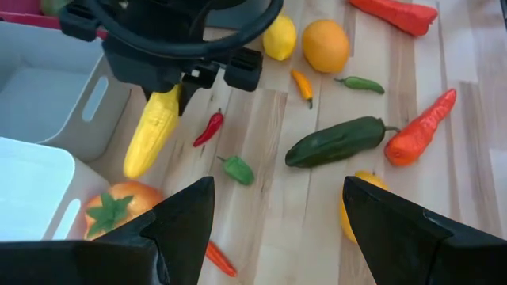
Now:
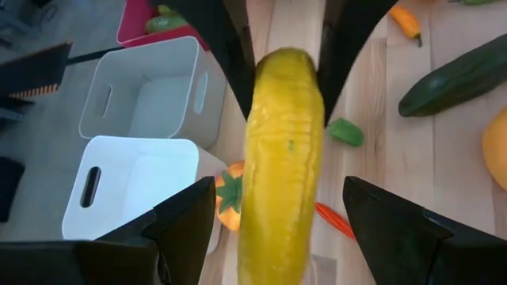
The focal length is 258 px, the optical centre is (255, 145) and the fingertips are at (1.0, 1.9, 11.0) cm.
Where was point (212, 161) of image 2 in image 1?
[91, 176]
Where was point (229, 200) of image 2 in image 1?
[103, 224]
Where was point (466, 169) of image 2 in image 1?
[326, 218]
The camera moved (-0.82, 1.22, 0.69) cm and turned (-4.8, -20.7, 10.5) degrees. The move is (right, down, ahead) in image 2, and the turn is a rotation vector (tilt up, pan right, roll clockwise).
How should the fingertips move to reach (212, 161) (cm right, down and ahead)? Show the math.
Match in image 1: (91, 176)
Lens distortion: small
Without the rotation = (91, 176) rotated by (4.8, 20.7, -10.5) degrees = (207, 169)
Shift in y = 169 - 161 = 8 px, too small to triangulate
Estimated depth ~ 30.5 cm
Right of the camera = (x - centre x) * depth / focal length = (212 - 255) * 30.5 / 258 = -5.1 cm
Down from the camera = (y - centre y) * depth / focal length = (161 - 145) * 30.5 / 258 = 1.9 cm
From the fingertips = (right, down, depth) - fingertips = (-5.1, 1.9, 30.5) - (1.0, 1.9, 11.0) = (-6.1, 0.0, 19.5) cm
Would closing now pinch that exact spot? no
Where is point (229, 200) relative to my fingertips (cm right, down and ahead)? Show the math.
Match in image 1: (103, 224)
Lens distortion: small
Without the rotation = (103, 224) rotated by (4.8, 20.7, -10.5) degrees = (224, 208)
Shift in y = 208 - 200 = 8 px, too small to triangulate
Estimated depth ~ 26.5 cm
Right of the camera = (x - centre x) * depth / focal length = (229 - 255) * 26.5 / 258 = -2.7 cm
Down from the camera = (y - centre y) * depth / focal length = (200 - 145) * 26.5 / 258 = 5.6 cm
From the fingertips = (right, down, depth) - fingertips = (-2.7, 5.6, 26.5) - (1.0, 1.9, 11.0) = (-3.7, 3.7, 15.5) cm
Would closing now pinch that exact spot? no
